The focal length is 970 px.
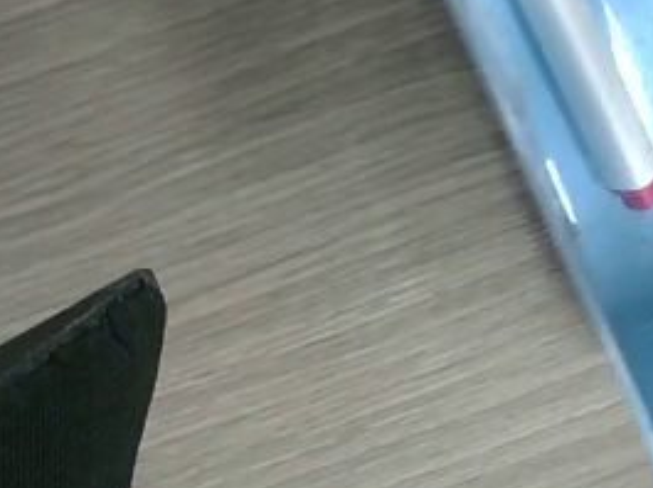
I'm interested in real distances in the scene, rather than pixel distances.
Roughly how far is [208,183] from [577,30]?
86 mm

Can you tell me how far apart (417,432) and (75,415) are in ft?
0.43

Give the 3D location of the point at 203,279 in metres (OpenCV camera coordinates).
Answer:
(-0.027, 0.008, 0.226)

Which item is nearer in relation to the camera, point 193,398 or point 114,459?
point 114,459

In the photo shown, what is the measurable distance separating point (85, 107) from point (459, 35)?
8.0cm

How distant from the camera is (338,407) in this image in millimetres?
238

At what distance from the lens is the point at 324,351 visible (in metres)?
0.23

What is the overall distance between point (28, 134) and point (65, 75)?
0.050ft

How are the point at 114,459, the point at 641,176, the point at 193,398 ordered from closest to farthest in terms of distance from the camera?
the point at 114,459, the point at 641,176, the point at 193,398

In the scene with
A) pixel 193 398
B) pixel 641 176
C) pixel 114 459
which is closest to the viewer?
pixel 114 459

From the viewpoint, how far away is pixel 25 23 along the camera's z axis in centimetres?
20.5

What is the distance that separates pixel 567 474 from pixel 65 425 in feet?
0.53

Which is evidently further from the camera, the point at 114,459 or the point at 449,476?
the point at 449,476

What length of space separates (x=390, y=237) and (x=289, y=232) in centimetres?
2.3

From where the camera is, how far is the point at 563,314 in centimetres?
22.9

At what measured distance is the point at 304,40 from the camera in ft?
0.67

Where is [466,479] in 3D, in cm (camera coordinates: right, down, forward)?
(3.6, 5.9, 24.6)

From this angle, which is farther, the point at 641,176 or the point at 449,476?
the point at 449,476

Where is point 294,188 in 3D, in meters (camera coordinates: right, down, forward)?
(-0.006, -0.012, 0.218)

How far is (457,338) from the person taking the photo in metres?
0.23

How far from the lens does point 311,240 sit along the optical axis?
22.2 cm

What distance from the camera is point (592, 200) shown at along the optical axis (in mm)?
213

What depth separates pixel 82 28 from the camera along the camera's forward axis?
0.674 feet
